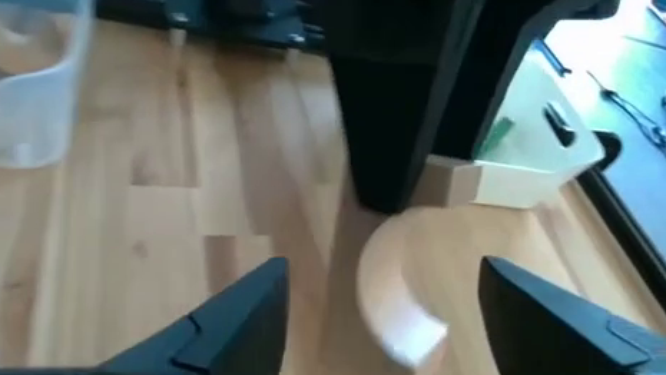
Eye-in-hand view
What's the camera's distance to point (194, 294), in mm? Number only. 277
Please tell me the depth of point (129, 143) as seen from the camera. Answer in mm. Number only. 330
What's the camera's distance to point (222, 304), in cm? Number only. 7.9
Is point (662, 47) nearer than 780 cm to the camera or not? Yes
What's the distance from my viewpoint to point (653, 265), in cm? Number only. 43.1
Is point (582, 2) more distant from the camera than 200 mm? No
